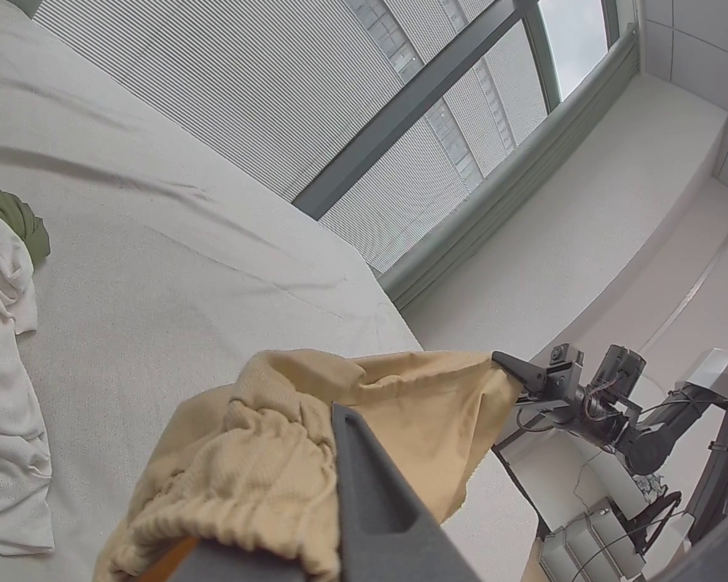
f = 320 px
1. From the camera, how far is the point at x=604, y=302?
The distance from the camera to the point at x=604, y=302 is 1854 mm.
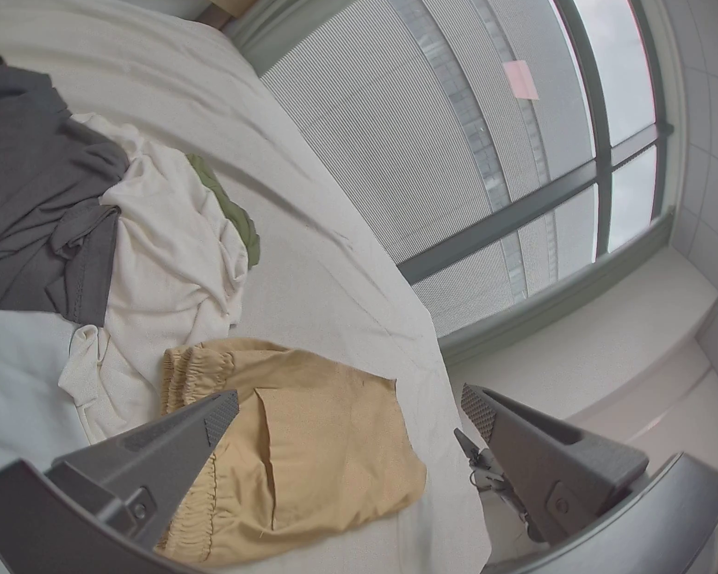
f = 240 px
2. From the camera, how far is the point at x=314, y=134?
The distance from the camera to the point at x=314, y=134 is 984 mm.
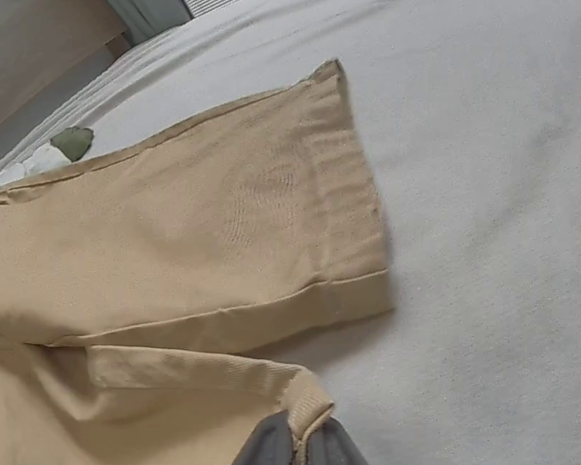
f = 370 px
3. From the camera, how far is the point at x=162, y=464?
The distance from the camera to the point at x=162, y=464 is 112 mm.
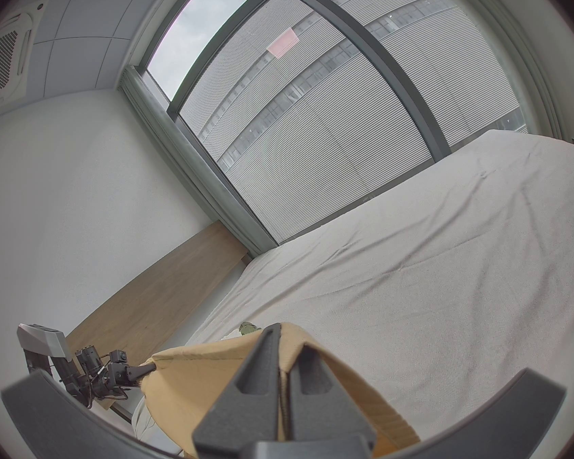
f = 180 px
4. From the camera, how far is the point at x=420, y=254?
The distance from the camera to the point at x=420, y=254 is 395 mm.
